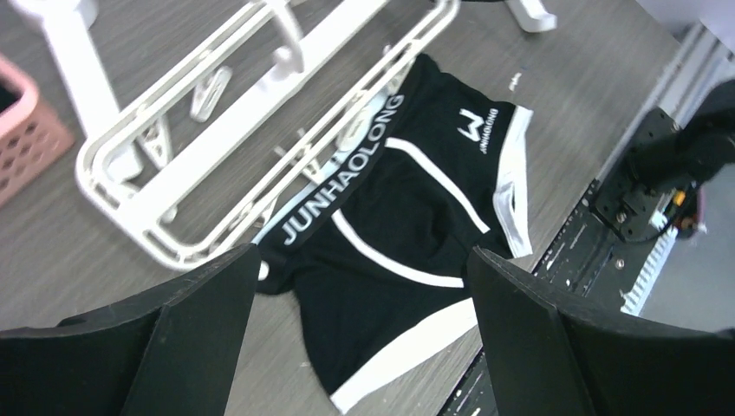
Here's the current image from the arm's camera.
Q1. Where along the depth axis is the point at <476, 33>, counting from the camera, in mm? A rough figure will do.
A1. 464 millimeters from the camera.

Q2. Work out how far the point at <251, 161> is from the camera's viewpoint. In mm, please. A rough figure will do.
A2. Estimated at 357 millimeters.

Q3. Please estimate how far the point at <542, 359> lies from the point at <251, 161>. In mm, please. A rough figure will do.
A3. Roughly 320 millimeters.

Q4. Give me the range from the camera to the point at <315, 141>. In mm, please. A rough figure will do.
A4. I'd estimate 377 millimeters.

Q5. closer to camera: the point at <82, 205> or the point at <542, 359>?
A5. The point at <542, 359>, it seems.

Q6. I'd like the distance from the camera to the point at <674, 184>. In mm, please. A rough figure will do.
A6. I'd estimate 422 millimeters.

Q7. How far is the point at <674, 184> to the point at <82, 205>, in mm? A rough figure will do.
A7. About 601 millimeters.

Q8. What's the distance from my viewpoint to the point at <643, 201>, in mm? A rough figure will do.
A8. Somewhere near 450 millimeters.

